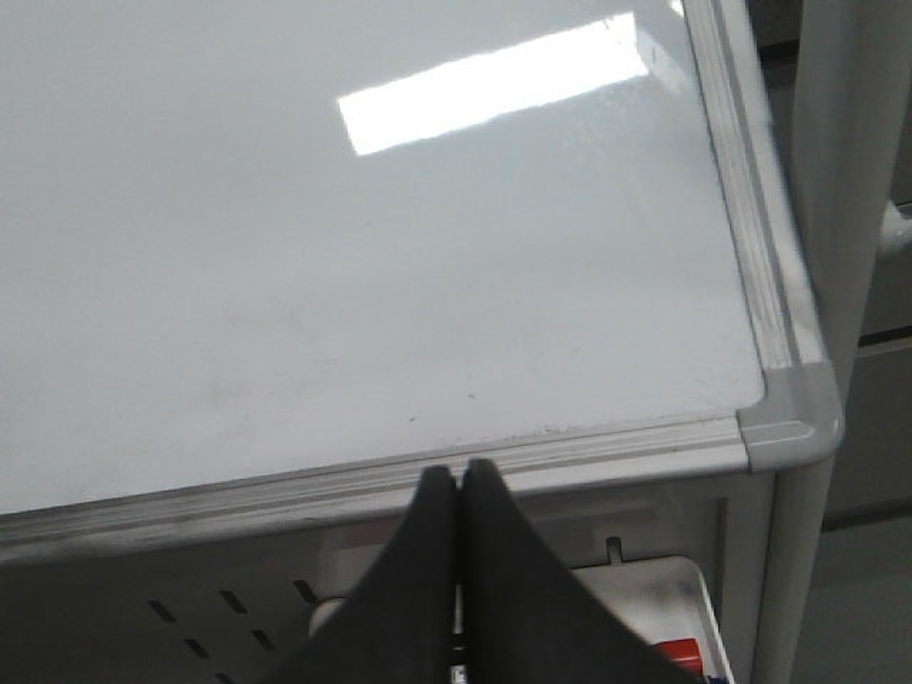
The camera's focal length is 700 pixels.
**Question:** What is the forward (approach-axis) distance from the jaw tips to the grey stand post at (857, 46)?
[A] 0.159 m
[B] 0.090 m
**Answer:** B

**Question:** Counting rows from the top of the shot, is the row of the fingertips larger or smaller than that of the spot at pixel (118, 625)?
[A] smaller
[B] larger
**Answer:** A

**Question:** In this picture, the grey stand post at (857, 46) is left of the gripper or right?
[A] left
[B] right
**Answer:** B

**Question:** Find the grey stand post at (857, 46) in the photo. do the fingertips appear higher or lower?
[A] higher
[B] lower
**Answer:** B

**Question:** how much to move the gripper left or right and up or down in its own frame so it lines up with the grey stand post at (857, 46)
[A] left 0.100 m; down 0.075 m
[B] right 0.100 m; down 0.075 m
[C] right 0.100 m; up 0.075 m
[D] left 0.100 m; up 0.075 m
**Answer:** C

